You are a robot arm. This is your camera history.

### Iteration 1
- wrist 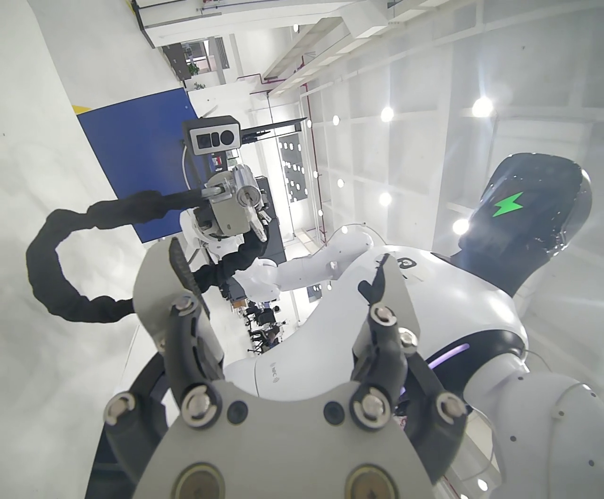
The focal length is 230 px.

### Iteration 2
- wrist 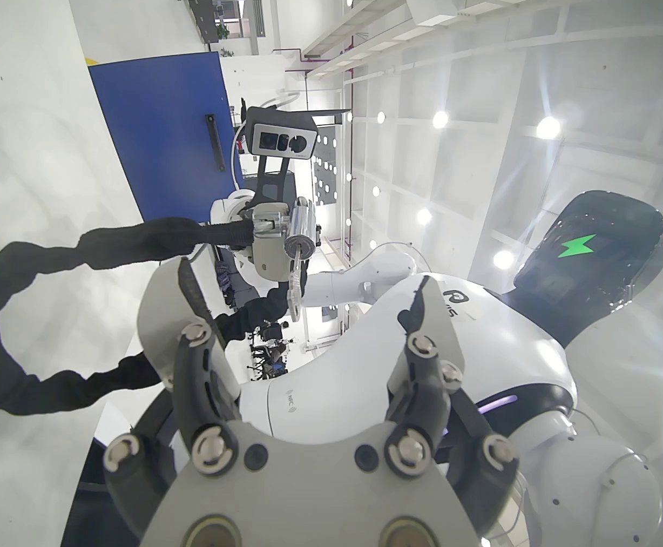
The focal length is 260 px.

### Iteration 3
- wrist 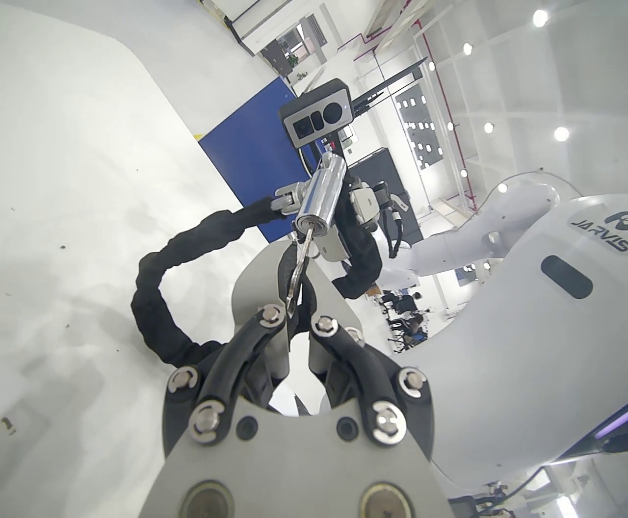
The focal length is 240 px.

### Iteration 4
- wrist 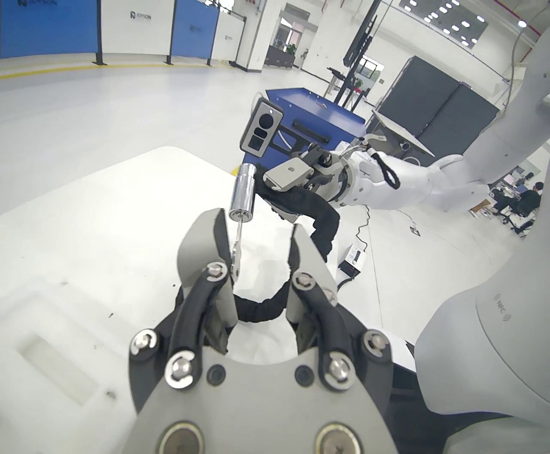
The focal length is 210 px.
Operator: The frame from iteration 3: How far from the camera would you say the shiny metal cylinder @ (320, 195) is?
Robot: 13 cm.
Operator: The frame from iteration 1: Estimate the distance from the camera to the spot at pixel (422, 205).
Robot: Depth: 466 cm.
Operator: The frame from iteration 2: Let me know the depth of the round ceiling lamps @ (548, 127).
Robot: It's roughly 361 cm from the lens.
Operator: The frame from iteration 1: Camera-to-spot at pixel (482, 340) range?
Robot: I'd estimate 29 cm.
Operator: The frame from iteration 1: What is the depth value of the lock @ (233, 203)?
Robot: Its depth is about 20 cm.
